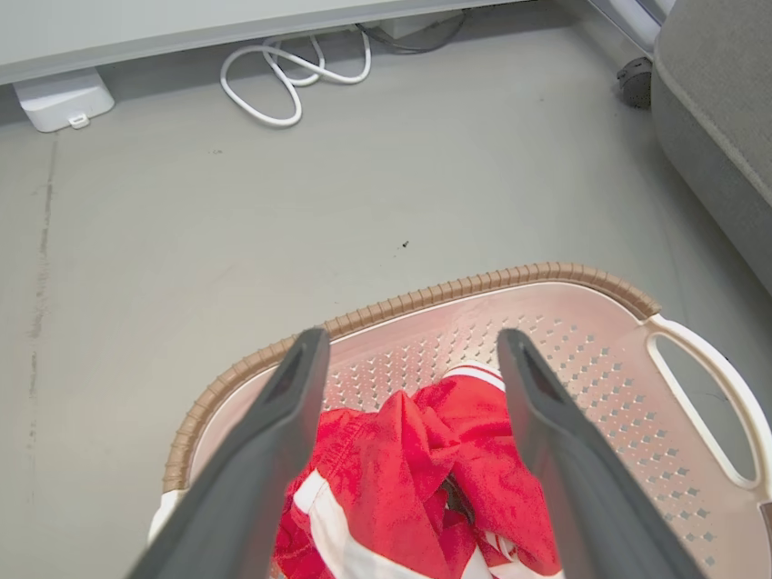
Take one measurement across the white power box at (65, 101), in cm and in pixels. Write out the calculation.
Physical size: about 9.2 cm
Opposite edges: (23, 110), (110, 92)
Size in pixels = sqrt((110 - 23)^2 + (110 - 92)^2) = 89 px
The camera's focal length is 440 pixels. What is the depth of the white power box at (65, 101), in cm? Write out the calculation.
Distance from the camera = focal length * physical size / size in pixels = 440 * 9.2 / 89 = 45.5 cm
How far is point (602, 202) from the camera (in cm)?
51.1
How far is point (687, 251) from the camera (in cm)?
48.6
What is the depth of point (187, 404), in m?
0.37
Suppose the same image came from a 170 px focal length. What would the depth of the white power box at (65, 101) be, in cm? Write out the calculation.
Distance from the camera = focal length * physical size / size in pixels = 170 * 9.2 / 89 = 17.6 cm
